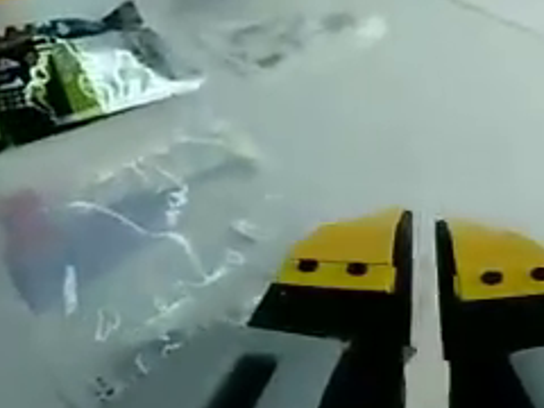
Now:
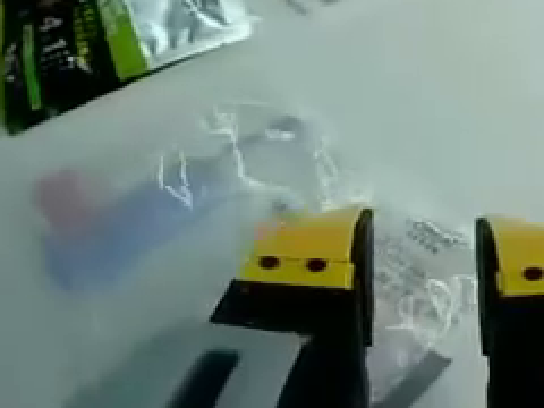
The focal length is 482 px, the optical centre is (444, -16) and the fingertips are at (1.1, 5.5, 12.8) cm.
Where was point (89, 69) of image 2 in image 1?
[45, 108]
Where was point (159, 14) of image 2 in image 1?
[110, 66]
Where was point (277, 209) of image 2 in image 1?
[234, 243]
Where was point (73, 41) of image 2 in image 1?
[30, 82]
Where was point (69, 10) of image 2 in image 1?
[23, 54]
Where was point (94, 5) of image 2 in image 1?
[48, 53]
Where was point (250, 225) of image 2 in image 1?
[206, 255]
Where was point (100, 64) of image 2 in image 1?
[56, 105]
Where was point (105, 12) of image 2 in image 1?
[59, 60]
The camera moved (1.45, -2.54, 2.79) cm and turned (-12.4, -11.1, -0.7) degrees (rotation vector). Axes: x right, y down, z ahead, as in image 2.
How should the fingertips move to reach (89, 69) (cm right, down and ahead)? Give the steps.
Same point in image 1: (45, 108)
Lens distortion: too large to triangulate
Depth by eye ≈ 19.7 cm
Right of the camera ≈ -18.4 cm
Down from the camera ≈ 4.4 cm
Offset = (right, down, depth) − fingertips = (-18.4, 4.4, 19.7) − (1.1, 5.5, 12.8) = (-19.5, -1.1, 6.9) cm
Would closing now pinch that exact spot? no
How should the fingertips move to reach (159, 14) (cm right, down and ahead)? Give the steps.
Same point in image 1: (110, 66)
Lens distortion: too large to triangulate
Depth by eye ≈ 24.2 cm
Right of the camera ≈ -16.4 cm
Down from the camera ≈ 1.8 cm
Offset = (right, down, depth) − fingertips = (-16.4, 1.8, 24.2) − (1.1, 5.5, 12.8) = (-17.5, -3.7, 11.4) cm
Would closing now pinch that exact spot? no
